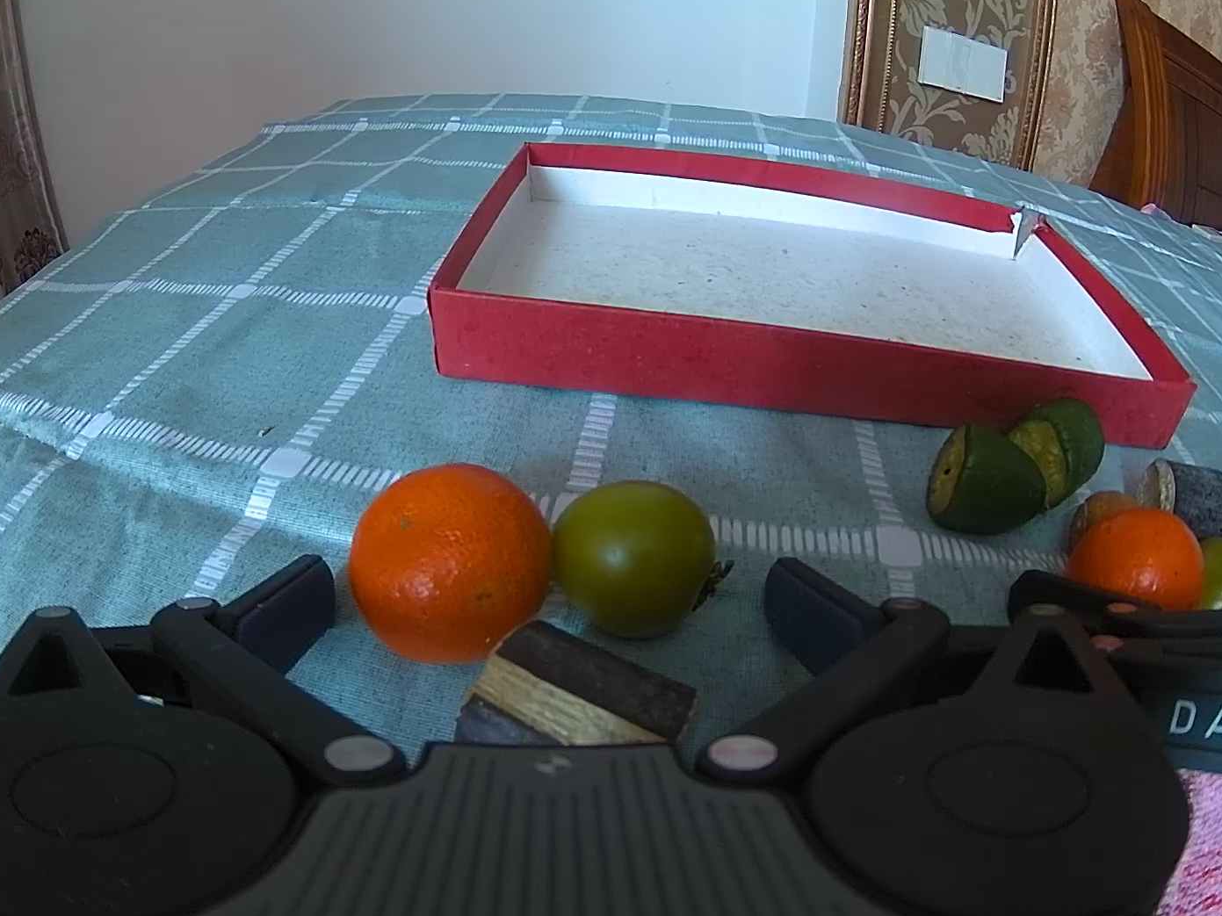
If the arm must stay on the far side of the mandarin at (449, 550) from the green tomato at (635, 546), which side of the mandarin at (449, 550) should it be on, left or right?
left

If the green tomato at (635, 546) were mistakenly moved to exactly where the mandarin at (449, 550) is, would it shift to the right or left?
left

